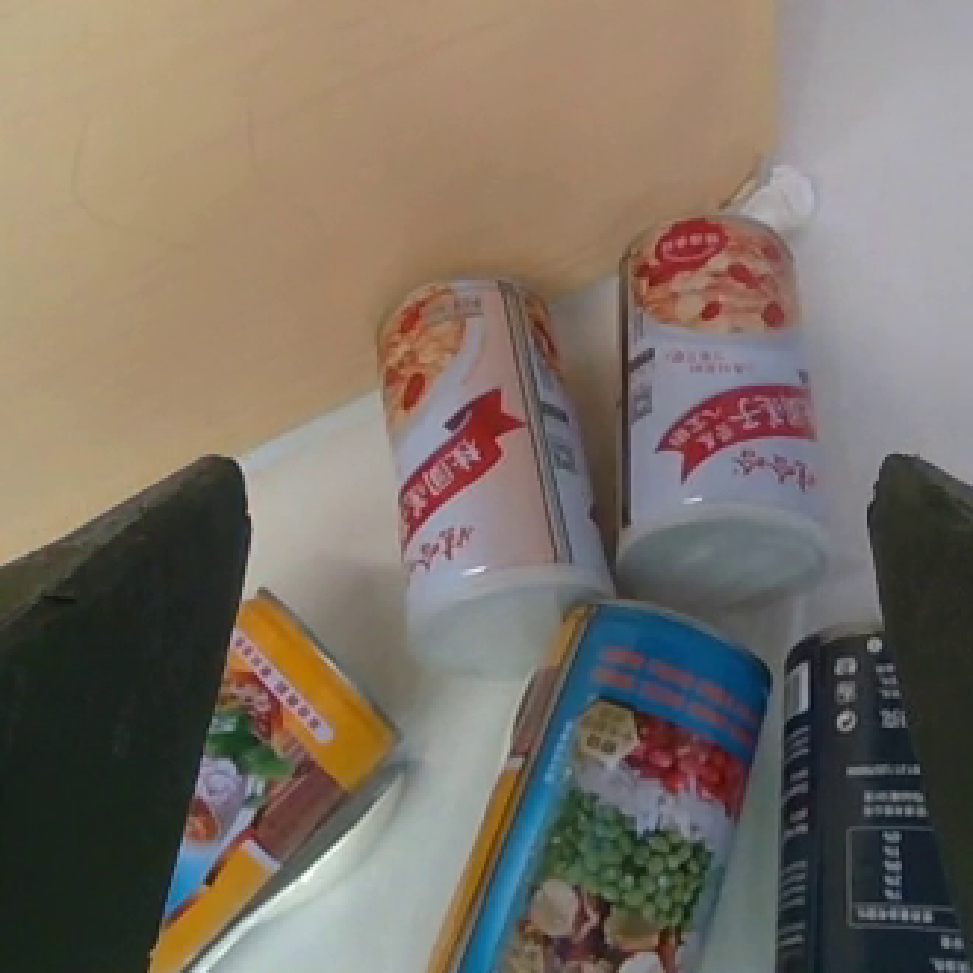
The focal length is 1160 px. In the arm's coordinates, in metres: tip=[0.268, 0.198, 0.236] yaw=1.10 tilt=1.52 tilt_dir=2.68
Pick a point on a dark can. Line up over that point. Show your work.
Dark can: pixel (871, 947)
Going straight down, the gripper lands at: (646, 818)
Gap right in the image ≈ 0.050 m
Gap up in the image ≈ -0.032 m
Image right, in the arm's axes = (cos(yaw), sin(yaw)) = (cos(1.10), sin(1.10)) = (0.454, 0.891)
Image up, in the arm's axes = (-sin(yaw), cos(yaw)) = (-0.891, 0.454)
Move = gap right * image right + gap up * image up = 0.050 * (0.454, 0.891) + (-0.032) * (-0.891, 0.454) = (0.051, 0.030) m
Target = tip + move = (0.268, 0.198) + (0.051, 0.030) = (0.319, 0.228) m
Distance to move = sqrt(0.051^2 + 0.030^2) = 0.059 m
Lined up already (within 0.02 m)? 0.059 >= 0.02, so no
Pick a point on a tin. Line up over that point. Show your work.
Tin: pixel (582, 903)
Going straight down, the gripper lands at: (646, 818)
Gap right in the image ≈ -0.016 m
Gap up in the image ≈ -0.019 m
Image right, in the arm's axes = (cos(yaw), sin(yaw)) = (cos(1.10), sin(1.10)) = (0.454, 0.891)
Image up, in the arm's axes = (-sin(yaw), cos(yaw)) = (-0.891, 0.454)
Move = gap right * image right + gap up * image up = -0.016 * (0.454, 0.891) + (-0.019) * (-0.891, 0.454) = (0.010, -0.023) m
Target = tip + move = (0.268, 0.198) + (0.010, -0.023) = (0.278, 0.175) m
Distance to move = sqrt(0.010^2 + (-0.023)^2) = 0.025 m
Lined up already (within 0.02 m)? 0.025 >= 0.02, so no
